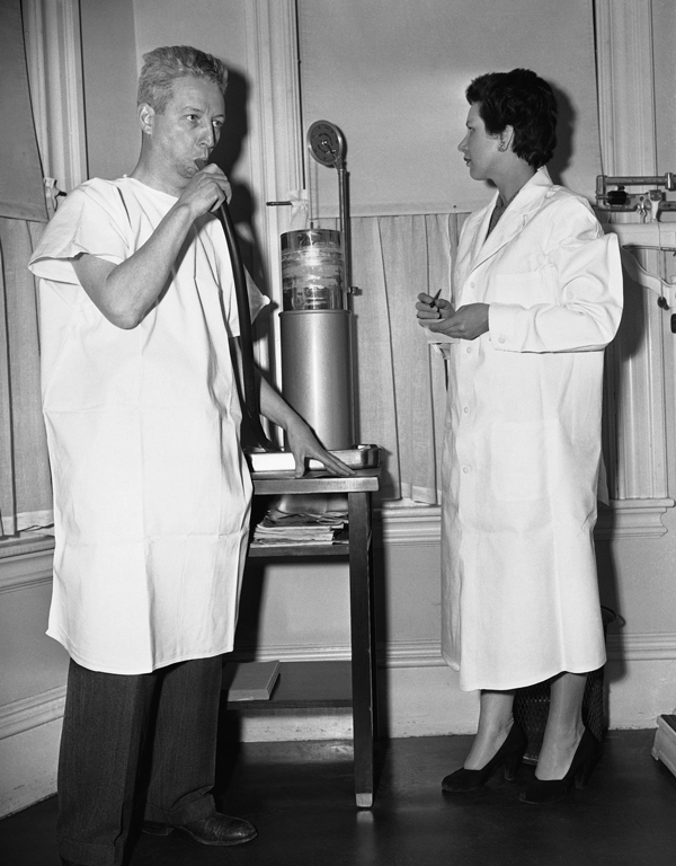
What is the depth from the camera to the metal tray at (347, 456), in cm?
225.6
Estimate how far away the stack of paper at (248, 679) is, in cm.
239.3
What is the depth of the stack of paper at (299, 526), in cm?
229.7
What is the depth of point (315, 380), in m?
2.367
